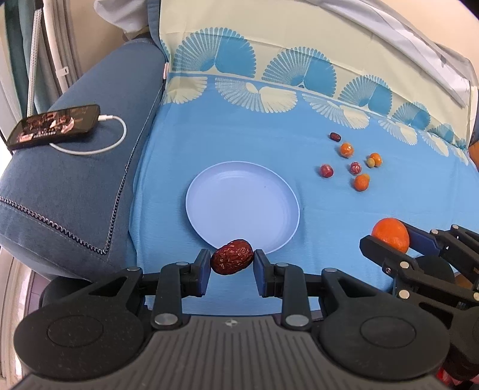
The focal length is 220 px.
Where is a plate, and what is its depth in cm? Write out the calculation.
Pixel: (235, 199)
Opposite edges: (185, 200), (299, 212)
Span in pixels = sqrt((299 - 185)**2 + (212 - 200)**2) = 115 px
Physical span ~ 20.3 cm
Distance = focal length * physical span / span in pixels = 220 * 20.3 / 115 = 38.8 cm
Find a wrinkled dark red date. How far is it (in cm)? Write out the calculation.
Pixel: (232, 257)
Opposite edges: (212, 269), (251, 247)
Span in pixels = sqrt((251 - 212)**2 + (269 - 247)**2) = 45 px
Physical span ~ 2.9 cm
Distance = focal length * physical span / span in pixels = 220 * 2.9 / 45 = 14.2 cm
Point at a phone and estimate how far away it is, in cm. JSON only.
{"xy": [69, 124], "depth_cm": 24.5}
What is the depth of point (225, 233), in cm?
36.6
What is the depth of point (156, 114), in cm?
54.1
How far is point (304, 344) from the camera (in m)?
0.049
